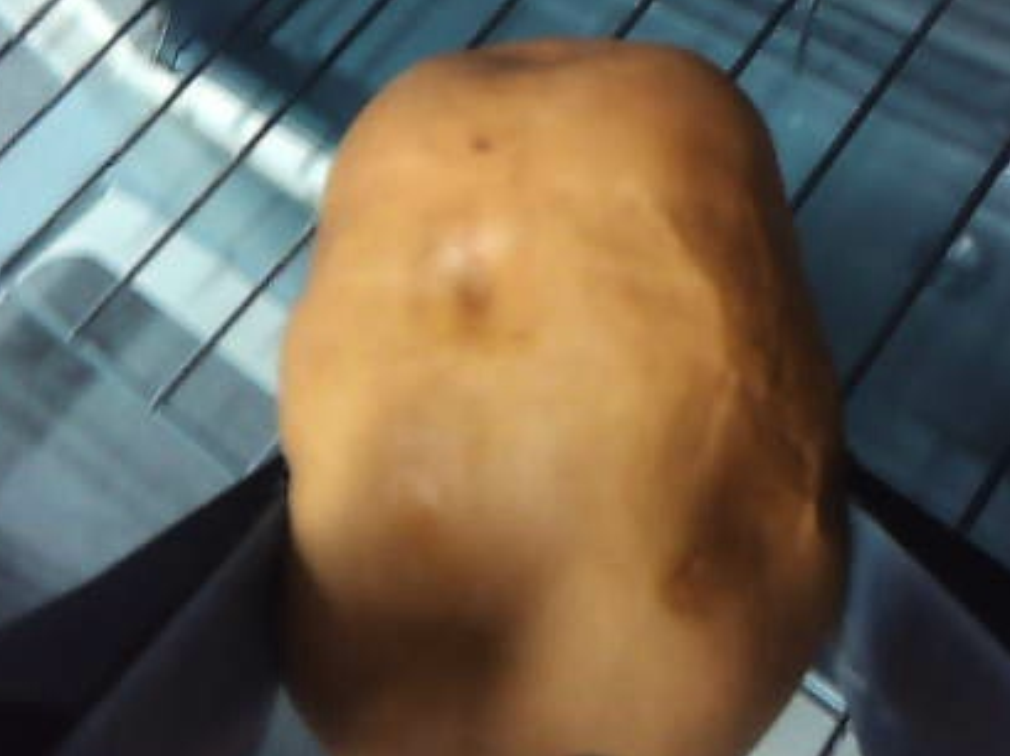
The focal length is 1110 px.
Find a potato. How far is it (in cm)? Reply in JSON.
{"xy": [564, 421], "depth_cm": 9.4}
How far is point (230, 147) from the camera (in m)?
0.27
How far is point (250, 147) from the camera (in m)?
0.26
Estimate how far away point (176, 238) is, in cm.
25.9
